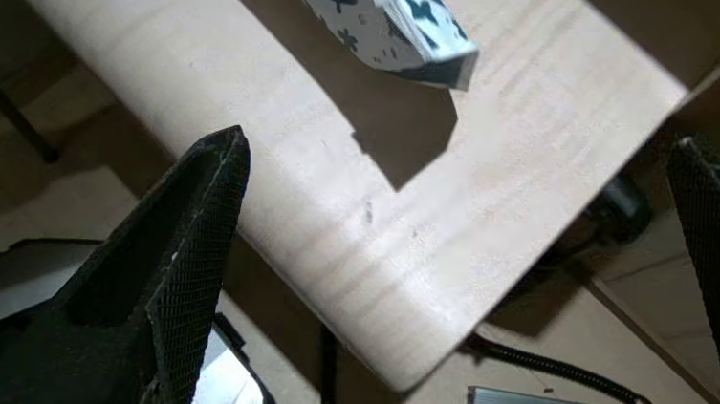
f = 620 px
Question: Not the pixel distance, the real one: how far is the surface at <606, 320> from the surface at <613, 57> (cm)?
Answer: 87.7

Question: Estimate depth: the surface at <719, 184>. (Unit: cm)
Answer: 9.8

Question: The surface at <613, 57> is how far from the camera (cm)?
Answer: 31.5

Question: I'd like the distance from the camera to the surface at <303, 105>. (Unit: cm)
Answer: 30.0

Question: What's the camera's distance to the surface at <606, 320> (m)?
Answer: 1.083

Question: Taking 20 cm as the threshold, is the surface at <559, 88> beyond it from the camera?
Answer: yes

